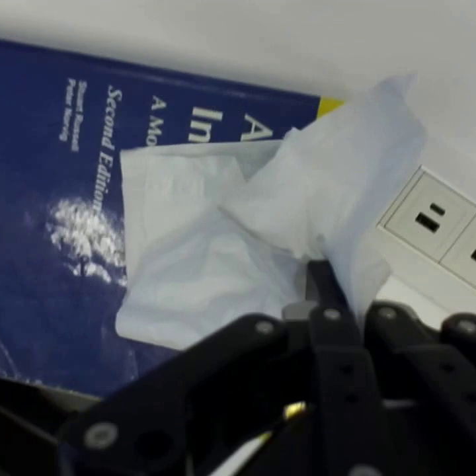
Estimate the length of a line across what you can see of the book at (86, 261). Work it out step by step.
Real size ≈ 17.7 cm
Endpoints: (64, 389), (123, 62)
Size in the image = sqrt((123 - 64)^2 + (389 - 62)^2) = 332 px
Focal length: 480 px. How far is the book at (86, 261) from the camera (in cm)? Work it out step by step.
Depth = focal length * real size / size in the image = 480 * 17.7 / 332 = 25.6 cm
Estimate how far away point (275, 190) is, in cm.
17.4
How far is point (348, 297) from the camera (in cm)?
14.0
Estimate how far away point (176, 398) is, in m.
0.094
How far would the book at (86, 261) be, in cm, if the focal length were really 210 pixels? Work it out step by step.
Depth = focal length * real size / size in the image = 210 * 17.7 / 332 = 11.2 cm
